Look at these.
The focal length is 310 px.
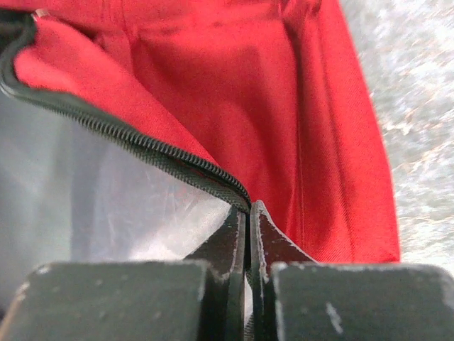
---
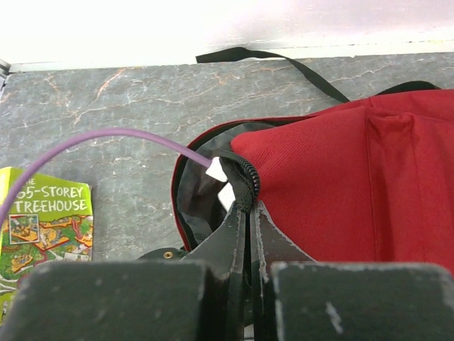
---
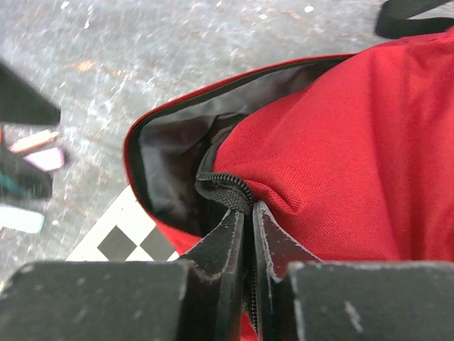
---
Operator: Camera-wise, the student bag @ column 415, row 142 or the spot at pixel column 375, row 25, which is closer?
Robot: It looks like the student bag @ column 415, row 142 is nearer.
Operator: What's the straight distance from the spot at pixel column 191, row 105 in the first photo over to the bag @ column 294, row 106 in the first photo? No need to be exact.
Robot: About 8 centimetres.
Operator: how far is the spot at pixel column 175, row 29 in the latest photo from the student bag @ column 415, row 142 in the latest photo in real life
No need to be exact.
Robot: My estimate is 31 centimetres.
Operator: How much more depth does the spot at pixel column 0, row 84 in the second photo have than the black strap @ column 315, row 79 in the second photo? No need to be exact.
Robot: Roughly 34 centimetres.
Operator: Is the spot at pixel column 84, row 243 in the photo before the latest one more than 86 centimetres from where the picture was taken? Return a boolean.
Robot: false
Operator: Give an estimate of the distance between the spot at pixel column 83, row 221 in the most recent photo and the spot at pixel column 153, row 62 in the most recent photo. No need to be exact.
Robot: Roughly 21 centimetres.
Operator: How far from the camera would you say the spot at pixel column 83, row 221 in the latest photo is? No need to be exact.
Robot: 38 centimetres or so.
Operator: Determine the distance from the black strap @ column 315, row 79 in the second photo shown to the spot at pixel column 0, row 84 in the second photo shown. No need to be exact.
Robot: 75 centimetres or so.
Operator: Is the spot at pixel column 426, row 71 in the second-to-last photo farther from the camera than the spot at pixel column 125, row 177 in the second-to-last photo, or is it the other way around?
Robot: That would be the spot at pixel column 125, row 177 in the second-to-last photo.
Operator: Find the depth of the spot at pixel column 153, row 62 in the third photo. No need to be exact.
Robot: Roughly 39 centimetres.
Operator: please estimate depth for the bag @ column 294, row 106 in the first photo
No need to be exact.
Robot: Somewhere near 24 centimetres.
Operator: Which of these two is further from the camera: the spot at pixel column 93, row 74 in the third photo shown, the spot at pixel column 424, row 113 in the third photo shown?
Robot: That would be the spot at pixel column 93, row 74 in the third photo shown.
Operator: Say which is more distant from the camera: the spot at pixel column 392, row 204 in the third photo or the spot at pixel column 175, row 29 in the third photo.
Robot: the spot at pixel column 175, row 29 in the third photo
